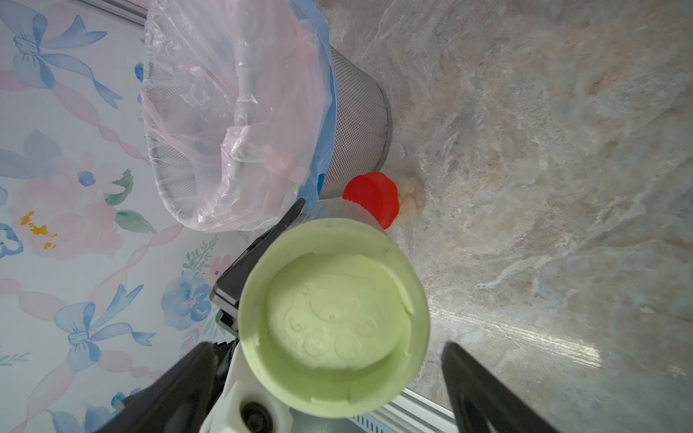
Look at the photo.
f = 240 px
Reading the photo as a north-up map, which of the pale green round screw lid at column 335, row 322 or the red lid at column 371, row 190 would you reach first when walking in from its northern edge?
the red lid
If the photo is trimmed a little at a time from the top, which of the red lid at column 371, row 190 or the pale green round screw lid at column 335, row 322 gets cut off first?
the red lid
Suppose someone nudged the red lid at column 371, row 190 farther from the gripper. In the camera's view, would it shift left or right?
right
